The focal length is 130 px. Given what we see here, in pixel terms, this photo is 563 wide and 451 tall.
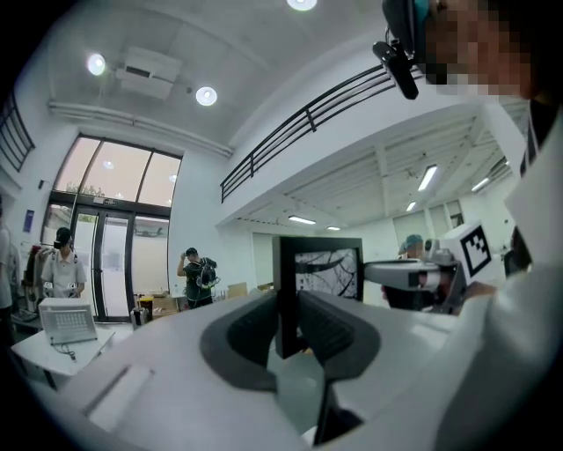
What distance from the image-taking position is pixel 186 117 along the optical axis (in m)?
2.707

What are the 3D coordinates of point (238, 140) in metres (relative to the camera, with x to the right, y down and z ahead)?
(-1.439, -2.621, 3.563)

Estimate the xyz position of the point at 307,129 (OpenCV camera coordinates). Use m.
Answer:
(0.352, -1.557, 1.855)

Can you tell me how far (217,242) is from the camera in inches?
133.45

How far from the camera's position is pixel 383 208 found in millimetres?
4135

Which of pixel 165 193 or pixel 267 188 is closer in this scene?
pixel 267 188

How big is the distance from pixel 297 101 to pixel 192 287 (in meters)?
4.108

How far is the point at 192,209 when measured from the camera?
307.5 cm

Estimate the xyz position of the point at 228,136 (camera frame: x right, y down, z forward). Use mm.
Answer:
(-1859, -2878, 3654)

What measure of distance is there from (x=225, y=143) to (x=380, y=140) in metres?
4.361

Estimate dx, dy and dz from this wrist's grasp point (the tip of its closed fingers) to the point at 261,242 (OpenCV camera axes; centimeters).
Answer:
(-83.3, 54.2, 441.6)

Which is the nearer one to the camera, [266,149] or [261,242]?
[266,149]

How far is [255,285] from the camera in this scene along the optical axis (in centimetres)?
387.9

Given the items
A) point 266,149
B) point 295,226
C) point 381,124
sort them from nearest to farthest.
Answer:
point 381,124 < point 266,149 < point 295,226

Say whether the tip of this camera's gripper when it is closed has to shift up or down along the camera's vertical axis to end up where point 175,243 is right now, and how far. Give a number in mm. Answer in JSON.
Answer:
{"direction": "down", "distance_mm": 381}

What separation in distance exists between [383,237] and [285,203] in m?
5.116

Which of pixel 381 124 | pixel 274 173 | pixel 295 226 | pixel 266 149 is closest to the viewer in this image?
pixel 381 124

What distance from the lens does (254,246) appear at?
427.7 centimetres

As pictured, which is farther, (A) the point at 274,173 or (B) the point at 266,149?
(B) the point at 266,149

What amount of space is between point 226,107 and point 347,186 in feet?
13.223

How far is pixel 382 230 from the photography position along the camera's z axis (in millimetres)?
5321

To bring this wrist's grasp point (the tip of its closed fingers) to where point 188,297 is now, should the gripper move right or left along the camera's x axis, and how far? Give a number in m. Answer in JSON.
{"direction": "left", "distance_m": 1.700}

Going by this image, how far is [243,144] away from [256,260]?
3.589 meters

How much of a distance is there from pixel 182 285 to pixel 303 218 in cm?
341.0

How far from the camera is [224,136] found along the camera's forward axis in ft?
12.307

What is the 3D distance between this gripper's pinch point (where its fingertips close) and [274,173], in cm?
208.6

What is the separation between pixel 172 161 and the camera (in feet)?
9.745
